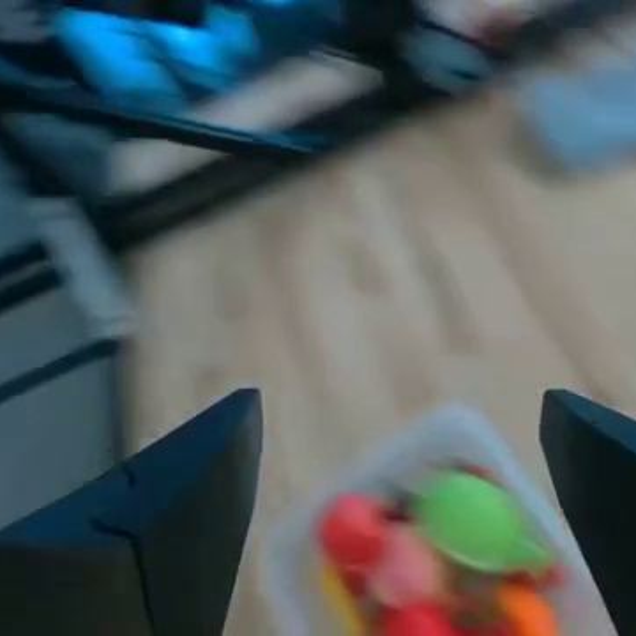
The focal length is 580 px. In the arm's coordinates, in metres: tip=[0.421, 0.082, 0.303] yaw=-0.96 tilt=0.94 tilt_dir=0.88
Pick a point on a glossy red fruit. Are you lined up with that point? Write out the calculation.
Glossy red fruit: pixel (352, 523)
Spot straight below the gripper: (542, 578)
Offset right in the picture ≈ -0.109 m
Offset up in the picture ≈ 0.031 m
Picture right, in the arm's axes = (cos(yaw), sin(yaw)) = (cos(-0.96), sin(-0.96)) = (0.574, -0.819)
Picture up, in the arm's axes = (-sin(yaw), cos(yaw)) = (0.819, 0.574)
Move = offset right · picture right + offset up · picture up = -0.109 · (0.574, -0.819) + 0.031 · (0.819, 0.574) = (-0.037, 0.107) m
Target = tip + move = (0.421, 0.082) + (-0.037, 0.107) = (0.384, 0.189) m
Distance to move = √((-0.037)² + 0.107²) = 0.113 m
Lined up (within 0.02 m)? 0.113 ≥ 0.02, so no
